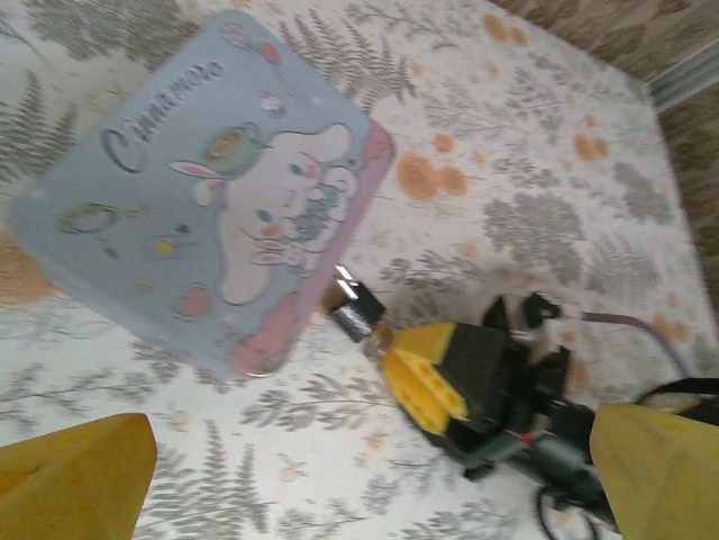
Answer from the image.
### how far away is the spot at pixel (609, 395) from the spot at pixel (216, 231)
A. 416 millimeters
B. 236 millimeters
A. 416 millimeters

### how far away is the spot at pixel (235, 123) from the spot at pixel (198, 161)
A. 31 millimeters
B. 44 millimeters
A. 31 millimeters

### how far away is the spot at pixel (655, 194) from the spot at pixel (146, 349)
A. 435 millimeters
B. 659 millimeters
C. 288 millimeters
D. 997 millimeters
B. 659 millimeters

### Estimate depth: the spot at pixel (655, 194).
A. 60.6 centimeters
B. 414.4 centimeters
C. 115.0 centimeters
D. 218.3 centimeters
A. 60.6 centimeters

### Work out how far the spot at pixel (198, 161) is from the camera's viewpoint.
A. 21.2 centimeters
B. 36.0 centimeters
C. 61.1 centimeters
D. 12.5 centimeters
A. 21.2 centimeters

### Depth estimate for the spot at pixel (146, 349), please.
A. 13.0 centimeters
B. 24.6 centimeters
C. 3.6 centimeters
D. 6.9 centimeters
B. 24.6 centimeters

